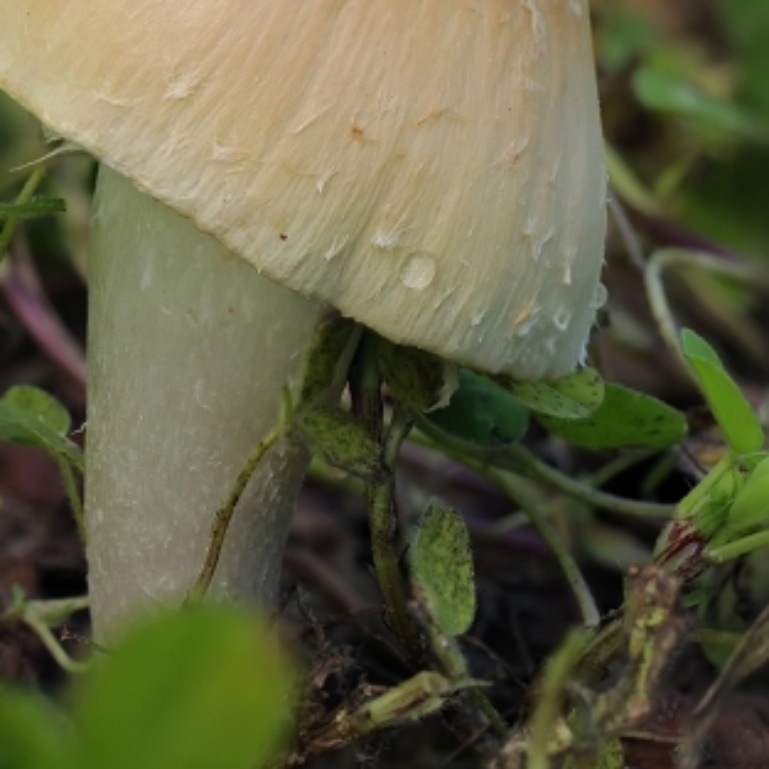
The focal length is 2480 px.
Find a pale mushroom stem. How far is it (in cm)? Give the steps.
Position in the image: (180, 409)
Endpoints: (165, 207), (185, 590)
Apparent span = √((185 − 165)² + (590 − 207)²) = 384 px
Actual span ≈ 2.8 cm
Distance from the camera = focal length × actual span / apparent span = 2480 × 2.8 / 384 = 18.1 cm
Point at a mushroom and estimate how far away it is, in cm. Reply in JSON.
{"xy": [271, 87], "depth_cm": 15.4}
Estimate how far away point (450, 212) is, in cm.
15.6
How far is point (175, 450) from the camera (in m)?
0.181
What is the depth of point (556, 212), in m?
0.162
